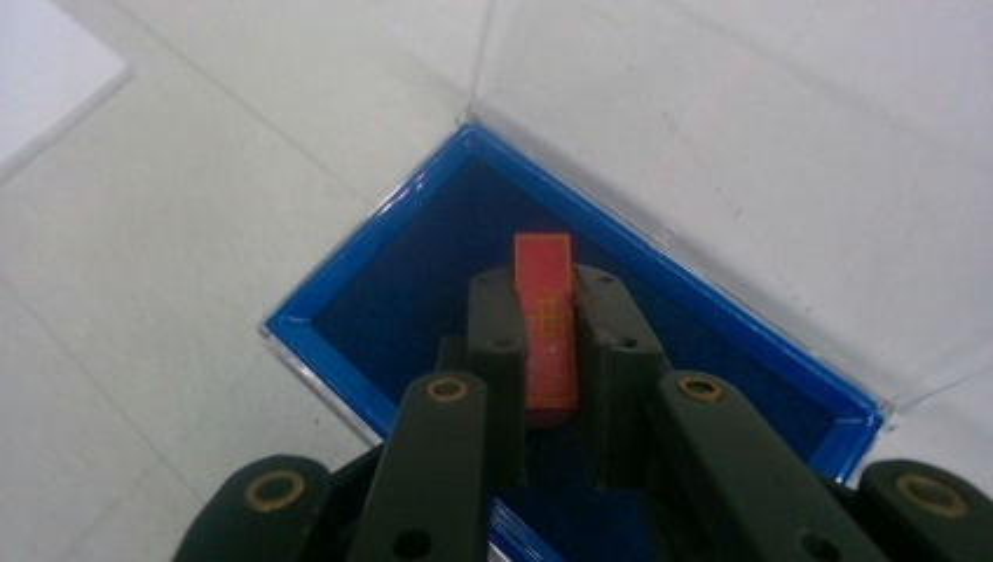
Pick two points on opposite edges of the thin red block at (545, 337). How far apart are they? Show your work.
Real size ≈ 3.8 cm
Edge pixels: (541, 232), (549, 421)
Apparent size = √((549 − 541)² + (421 − 232)²) = 189 px
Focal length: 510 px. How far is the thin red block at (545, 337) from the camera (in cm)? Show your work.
Distance = focal length × real size ÷ apparent size = 510 × 3.8 ÷ 189 = 10.3 cm
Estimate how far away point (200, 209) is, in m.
0.163
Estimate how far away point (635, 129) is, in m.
0.167
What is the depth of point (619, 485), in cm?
7.7
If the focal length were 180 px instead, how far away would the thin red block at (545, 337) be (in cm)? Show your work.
Distance = focal length × real size ÷ apparent size = 180 × 3.8 ÷ 189 = 3.6 cm
